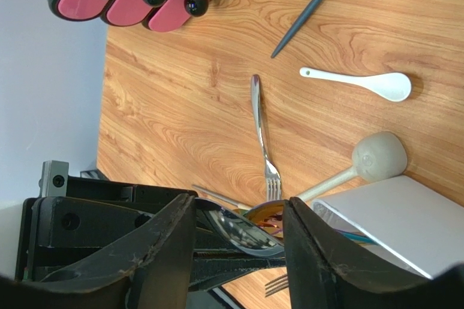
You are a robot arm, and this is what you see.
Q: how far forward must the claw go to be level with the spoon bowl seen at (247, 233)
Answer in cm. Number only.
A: 1
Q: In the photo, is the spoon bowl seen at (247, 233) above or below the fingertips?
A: below
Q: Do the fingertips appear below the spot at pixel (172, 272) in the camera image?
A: no
